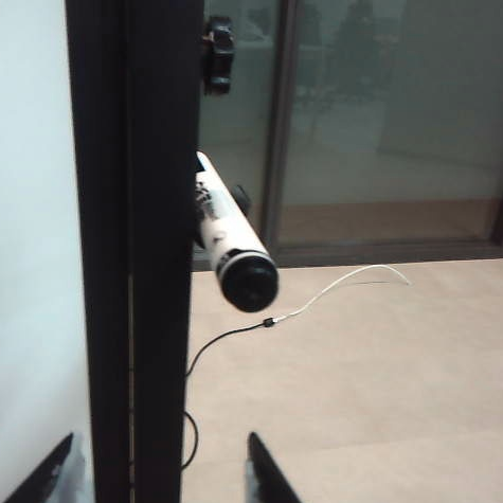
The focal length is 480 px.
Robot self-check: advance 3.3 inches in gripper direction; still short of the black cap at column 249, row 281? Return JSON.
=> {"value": false}
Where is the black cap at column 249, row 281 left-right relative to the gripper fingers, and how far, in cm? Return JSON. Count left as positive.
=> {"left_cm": -1.8}
